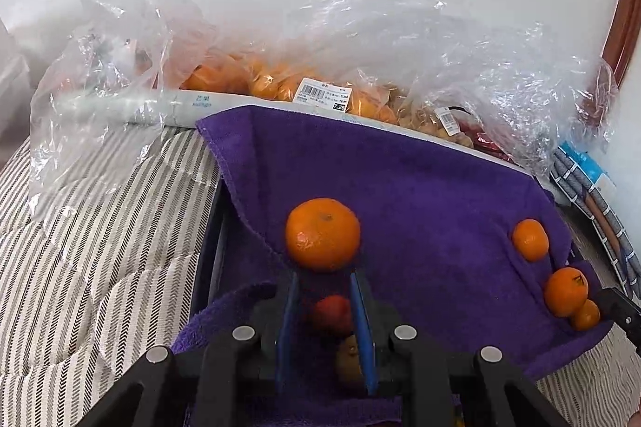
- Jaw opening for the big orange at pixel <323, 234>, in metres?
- ~0.040 m
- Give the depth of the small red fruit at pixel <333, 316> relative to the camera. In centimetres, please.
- ~12.2 cm
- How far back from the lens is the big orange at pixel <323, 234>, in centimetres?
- ~14.4 cm
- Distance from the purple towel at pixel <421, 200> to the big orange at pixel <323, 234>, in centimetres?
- ~12.1 cm
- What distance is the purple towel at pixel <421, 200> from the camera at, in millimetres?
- ~231 mm
